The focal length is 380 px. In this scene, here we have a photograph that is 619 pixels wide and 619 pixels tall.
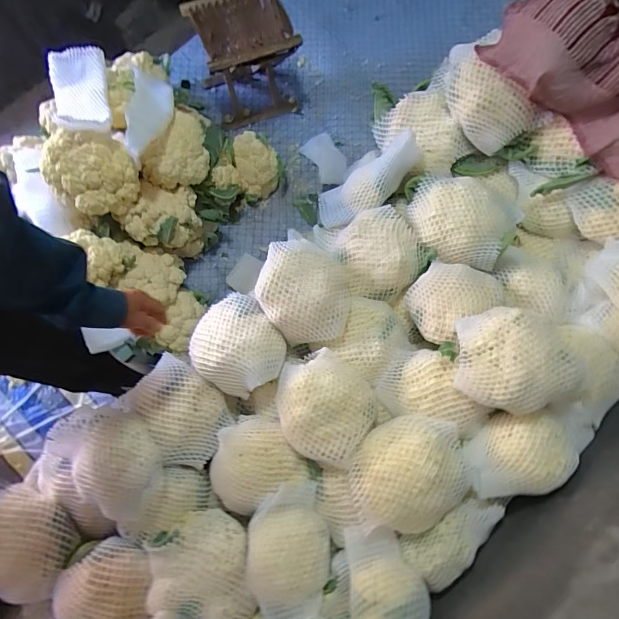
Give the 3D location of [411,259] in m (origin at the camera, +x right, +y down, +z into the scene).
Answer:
(0.235, -0.113, 0.880)

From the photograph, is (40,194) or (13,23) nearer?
(40,194)

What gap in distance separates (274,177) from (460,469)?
0.94 meters

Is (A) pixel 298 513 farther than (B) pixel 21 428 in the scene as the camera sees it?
No

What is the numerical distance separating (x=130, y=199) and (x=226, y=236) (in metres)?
0.32

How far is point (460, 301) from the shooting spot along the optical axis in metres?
0.79

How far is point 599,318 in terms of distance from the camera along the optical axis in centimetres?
78.7

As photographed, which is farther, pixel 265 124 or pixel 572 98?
pixel 265 124

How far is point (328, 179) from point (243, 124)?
342mm

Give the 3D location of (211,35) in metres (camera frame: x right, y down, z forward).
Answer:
(-0.270, -0.758, 1.107)

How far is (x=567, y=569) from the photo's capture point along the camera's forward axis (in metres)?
0.57

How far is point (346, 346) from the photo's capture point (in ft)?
2.74

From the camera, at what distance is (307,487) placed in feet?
2.56

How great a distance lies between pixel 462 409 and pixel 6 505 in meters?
0.94

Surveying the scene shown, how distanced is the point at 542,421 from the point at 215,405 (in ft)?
2.14

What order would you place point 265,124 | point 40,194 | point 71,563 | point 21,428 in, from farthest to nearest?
1. point 265,124
2. point 21,428
3. point 40,194
4. point 71,563

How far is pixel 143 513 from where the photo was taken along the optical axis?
730 mm

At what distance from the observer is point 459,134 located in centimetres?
90.2

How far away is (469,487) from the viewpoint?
71.5 centimetres

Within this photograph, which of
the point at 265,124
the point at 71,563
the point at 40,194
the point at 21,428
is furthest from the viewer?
the point at 265,124

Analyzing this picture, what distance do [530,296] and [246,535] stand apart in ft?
2.53

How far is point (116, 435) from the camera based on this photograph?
0.74m

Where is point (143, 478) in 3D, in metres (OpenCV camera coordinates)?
(-0.317, 0.324, 0.722)
